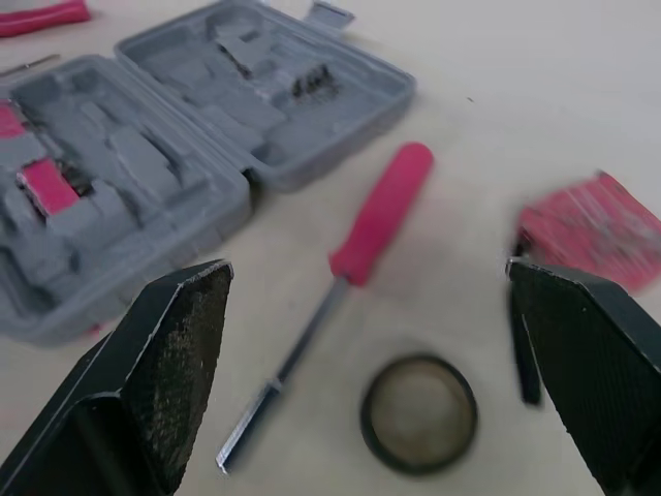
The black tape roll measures five centimetres across.
